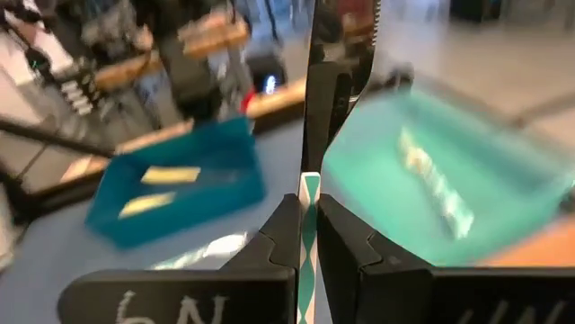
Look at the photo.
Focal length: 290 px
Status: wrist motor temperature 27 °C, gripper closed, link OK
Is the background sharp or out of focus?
Out of focus
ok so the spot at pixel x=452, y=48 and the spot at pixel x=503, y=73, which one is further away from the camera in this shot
The spot at pixel x=452, y=48.
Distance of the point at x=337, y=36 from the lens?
3.2 inches.
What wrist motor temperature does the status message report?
27 °C
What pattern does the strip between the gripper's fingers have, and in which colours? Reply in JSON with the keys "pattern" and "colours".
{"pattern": "wavy", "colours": ["teal", "white"]}
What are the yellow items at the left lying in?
A blue-teal bin
